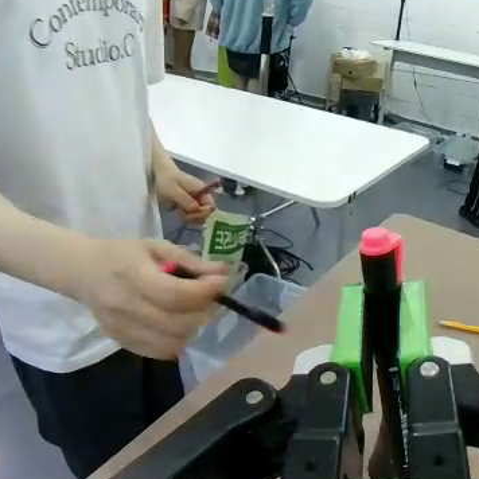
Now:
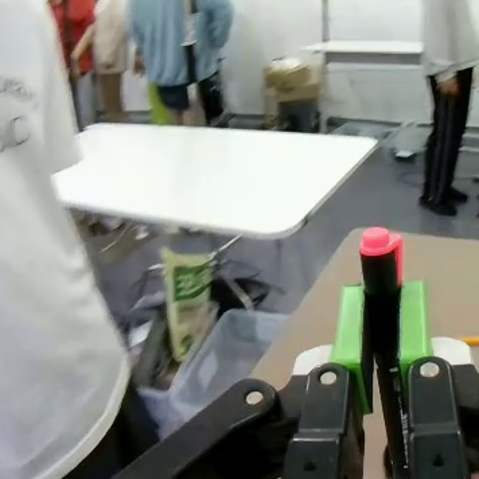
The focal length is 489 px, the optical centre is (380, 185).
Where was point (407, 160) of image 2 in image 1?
[455, 169]
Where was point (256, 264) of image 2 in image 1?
[291, 237]
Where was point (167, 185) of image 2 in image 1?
[227, 141]
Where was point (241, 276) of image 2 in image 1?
[275, 245]
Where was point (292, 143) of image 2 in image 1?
[347, 127]
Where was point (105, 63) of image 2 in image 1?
[180, 19]
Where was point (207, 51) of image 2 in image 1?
[283, 27]
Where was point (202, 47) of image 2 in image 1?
[278, 22]
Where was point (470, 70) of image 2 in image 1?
out of view
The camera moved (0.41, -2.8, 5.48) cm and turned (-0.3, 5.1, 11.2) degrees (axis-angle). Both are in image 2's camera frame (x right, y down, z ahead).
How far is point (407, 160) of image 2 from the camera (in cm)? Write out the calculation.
In image 1: (455, 169)
Lens distortion: small
With the camera's turn undone = (455, 169) rotated by (0.3, -5.1, -11.2) degrees = (406, 157)
Shift in y = 157 - 160 = -3 px, too small to triangulate
Estimated depth: about 376.5 cm
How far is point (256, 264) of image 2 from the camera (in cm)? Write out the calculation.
In image 1: (291, 237)
Lens distortion: small
With the camera's turn undone = (291, 237) rotated by (0.3, -5.1, -11.2) degrees = (257, 256)
Shift in y = 256 - 264 = -8 px, too small to triangulate
Estimated depth: about 244.5 cm
